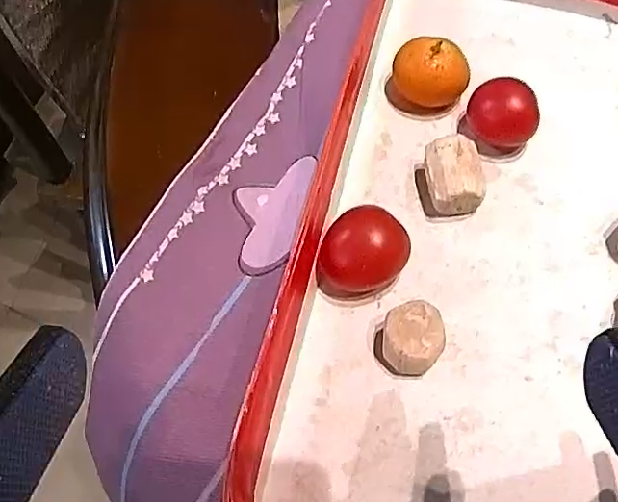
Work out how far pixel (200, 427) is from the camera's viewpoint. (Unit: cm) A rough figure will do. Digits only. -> 24
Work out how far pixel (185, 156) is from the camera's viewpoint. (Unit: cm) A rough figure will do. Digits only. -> 30
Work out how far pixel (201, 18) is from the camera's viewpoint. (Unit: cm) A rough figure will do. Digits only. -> 35
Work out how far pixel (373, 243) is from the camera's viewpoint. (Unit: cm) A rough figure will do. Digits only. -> 21
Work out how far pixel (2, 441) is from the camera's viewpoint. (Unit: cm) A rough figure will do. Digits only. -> 8
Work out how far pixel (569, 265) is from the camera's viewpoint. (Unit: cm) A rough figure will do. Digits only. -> 23
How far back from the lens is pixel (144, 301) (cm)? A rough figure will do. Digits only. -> 26
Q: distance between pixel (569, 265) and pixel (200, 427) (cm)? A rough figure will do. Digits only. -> 17
